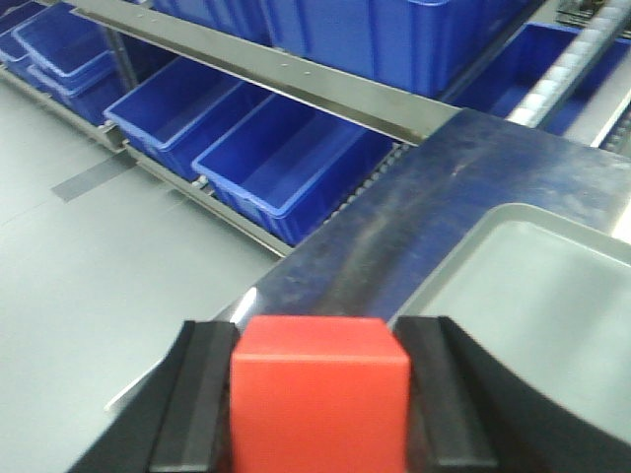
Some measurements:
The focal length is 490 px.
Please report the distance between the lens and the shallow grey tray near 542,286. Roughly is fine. 0.39 meters.
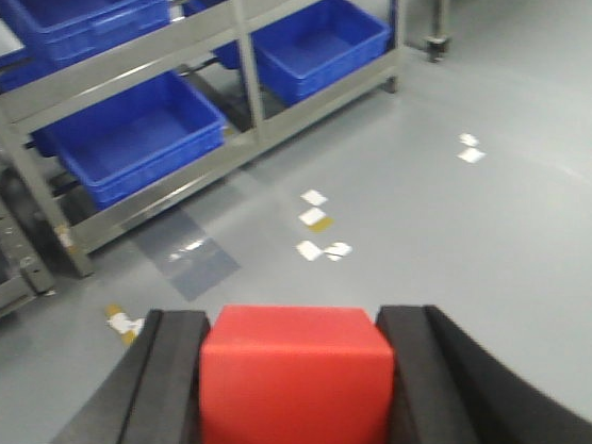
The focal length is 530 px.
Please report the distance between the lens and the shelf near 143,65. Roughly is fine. 1.14 meters.
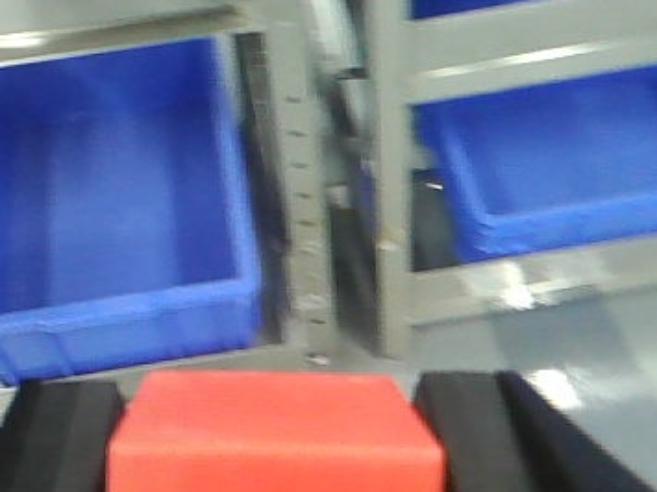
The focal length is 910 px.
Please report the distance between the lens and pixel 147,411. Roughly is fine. 0.10 meters.
